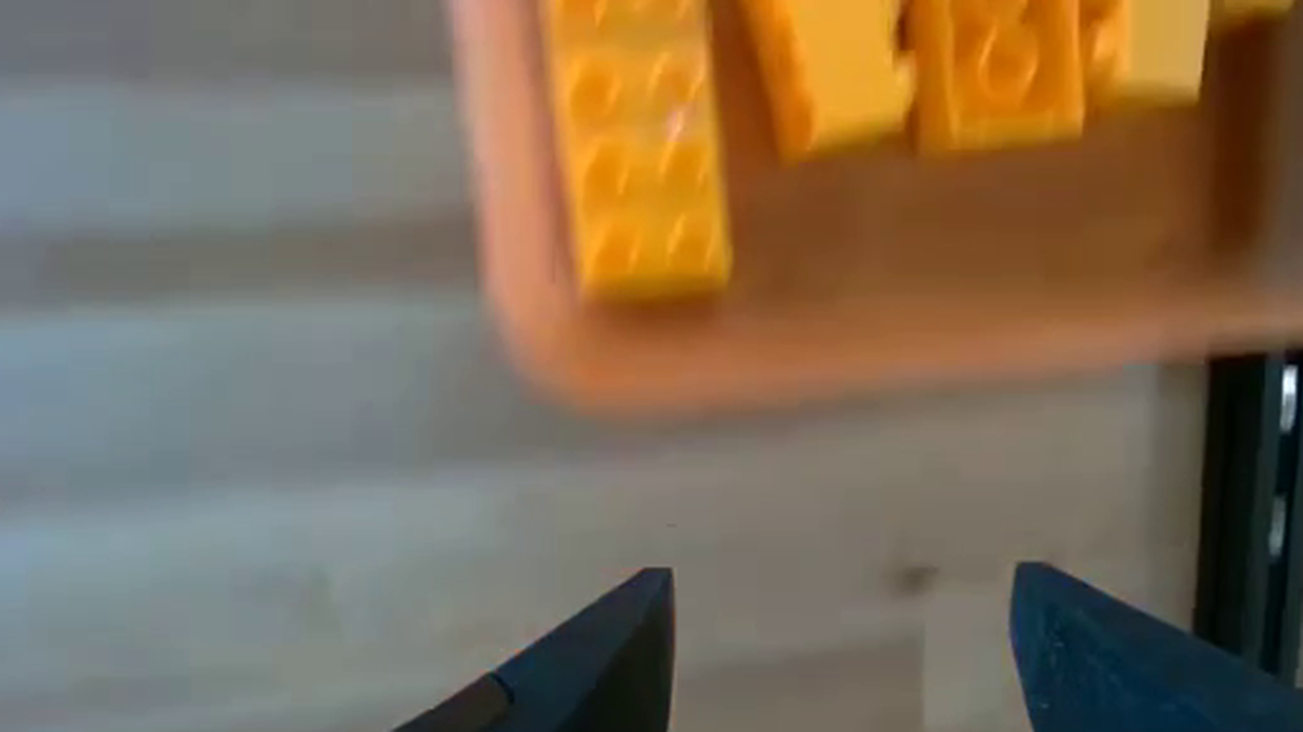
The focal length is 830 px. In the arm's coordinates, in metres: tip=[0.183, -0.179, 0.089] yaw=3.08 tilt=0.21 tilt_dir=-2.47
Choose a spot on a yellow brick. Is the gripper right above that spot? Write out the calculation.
Yellow brick: at (997, 46)
Spot straight below the gripper: (749, 440)
Error right in the image ≈ 0.048 m
Error up in the image ≈ 0.088 m
Image right, in the arm's axes = (cos(yaw), sin(yaw)) = (cos(3.08), sin(3.08)) = (-0.998, 0.062)
Image up, in the arm's axes = (-sin(yaw), cos(yaw)) = (-0.062, -0.998)
Move = error right × image right + error up × image up = 0.048 × (-0.998, 0.062) + 0.088 × (-0.062, -0.998) = (-0.053, -0.085) m
New position = tip + move = (0.183, -0.179) + (-0.053, -0.085) = (0.130, -0.264) m
Length of the move = √((-0.053)² + (-0.085)²) = 0.100 m
Lined up (within 0.02 m)? 0.100 ≥ 0.02, so no
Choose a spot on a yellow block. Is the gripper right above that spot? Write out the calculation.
Yellow block: at (840, 77)
Spot straight below the gripper: (749, 440)
Error right in the image ≈ 0.016 m
Error up in the image ≈ 0.082 m
Image right, in the arm's axes = (cos(yaw), sin(yaw)) = (cos(3.08), sin(3.08)) = (-0.998, 0.062)
Image up, in the arm's axes = (-sin(yaw), cos(yaw)) = (-0.062, -0.998)
Move = error right × image right + error up × image up = 0.016 × (-0.998, 0.062) + 0.082 × (-0.062, -0.998) = (-0.021, -0.081) m
New position = tip + move = (0.183, -0.179) + (-0.021, -0.081) = (0.162, -0.260) m
Length of the move = √((-0.021)² + (-0.081)²) = 0.084 m
Lined up (within 0.02 m)? 0.084 ≥ 0.02, so no
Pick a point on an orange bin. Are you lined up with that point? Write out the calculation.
Orange bin: at (1245, 224)
Spot straight below the gripper: (749, 440)
Error right in the image ≈ 0.134 m
Error up in the image ≈ 0.056 m
Image right, in the arm's axes = (cos(yaw), sin(yaw)) = (cos(3.08), sin(3.08)) = (-0.998, 0.062)
Image up, in the arm's axes = (-sin(yaw), cos(yaw)) = (-0.062, -0.998)
Move = error right × image right + error up × image up = 0.134 × (-0.998, 0.062) + 0.056 × (-0.062, -0.998) = (-0.137, -0.048) m
New position = tip + move = (0.183, -0.179) + (-0.137, -0.048) = (0.046, -0.227) m
Length of the move = √((-0.137)² + (-0.048)²) = 0.145 m
Lined up (within 0.02 m)? 0.145 ≥ 0.02, so no
